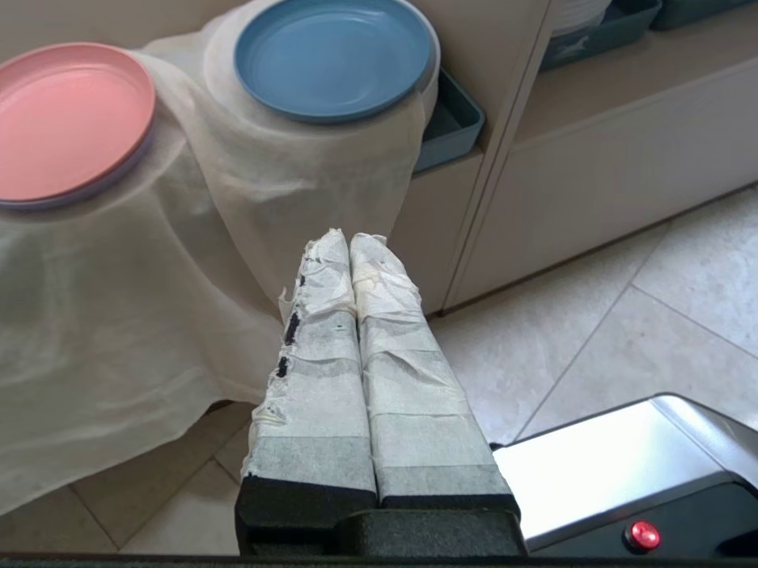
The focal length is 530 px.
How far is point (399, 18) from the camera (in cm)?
55.0
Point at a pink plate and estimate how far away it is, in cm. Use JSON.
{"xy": [49, 122], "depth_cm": 50.1}
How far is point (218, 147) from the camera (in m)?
0.493
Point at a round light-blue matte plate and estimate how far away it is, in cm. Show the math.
Pixel: (333, 49)
Edge pixels: (235, 55), (430, 55)
Size in pixels = 430 - 235 = 195 px
Physical size ≈ 19.7 cm
Depth = focal length · physical size / size in pixels = 530 · 19.7 / 195 = 53.5 cm
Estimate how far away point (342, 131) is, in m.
0.492
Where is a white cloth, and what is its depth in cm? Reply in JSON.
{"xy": [21, 351], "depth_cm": 46.1}
